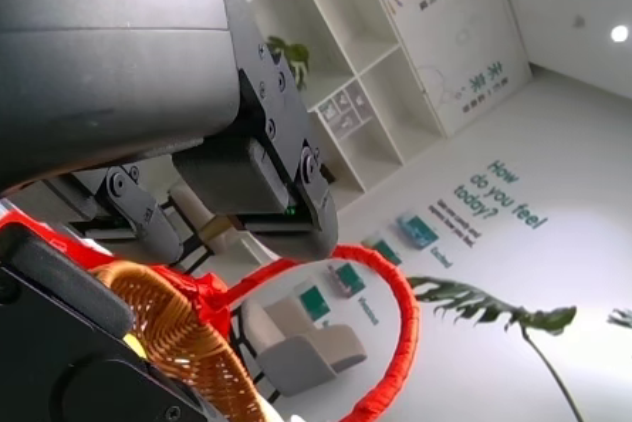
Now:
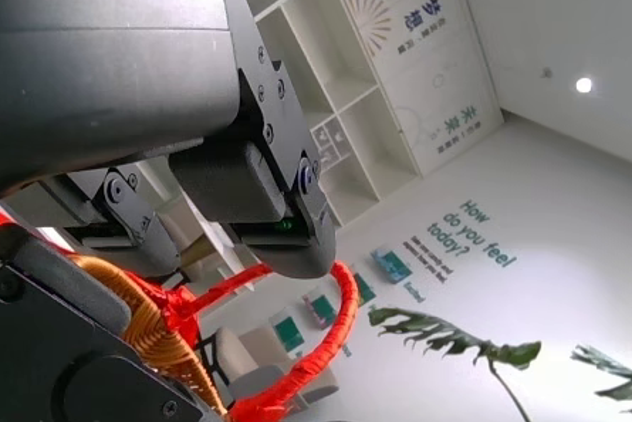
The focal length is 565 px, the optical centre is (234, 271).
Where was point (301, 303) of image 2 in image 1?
[326, 271]
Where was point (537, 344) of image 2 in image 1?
[572, 309]
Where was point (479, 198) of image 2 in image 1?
[507, 158]
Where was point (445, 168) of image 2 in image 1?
[470, 128]
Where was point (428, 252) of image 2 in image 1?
[454, 215]
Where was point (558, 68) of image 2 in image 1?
[591, 17]
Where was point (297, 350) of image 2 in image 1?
[323, 319]
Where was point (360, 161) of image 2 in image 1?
[382, 124]
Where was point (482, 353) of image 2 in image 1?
[514, 319]
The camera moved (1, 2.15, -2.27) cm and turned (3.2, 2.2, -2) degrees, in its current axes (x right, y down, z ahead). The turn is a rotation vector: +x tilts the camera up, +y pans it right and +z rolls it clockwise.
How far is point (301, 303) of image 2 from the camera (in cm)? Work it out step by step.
Same point in image 1: (326, 271)
Lens distortion: small
With the camera's turn undone = (326, 271) rotated by (-3.2, -2.2, 2) degrees = (303, 305)
Disparity in x = 303 - 301 = 2 px, too small to triangulate
Depth ≈ 390.0 cm
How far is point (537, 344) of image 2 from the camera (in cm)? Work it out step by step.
Same point in image 1: (572, 309)
Lens distortion: small
With the camera's turn undone = (572, 309) rotated by (-3.2, -2.2, 2) degrees = (543, 351)
Disparity in y = 351 - 344 = 7 px, too small to triangulate
Depth ≈ 199.9 cm
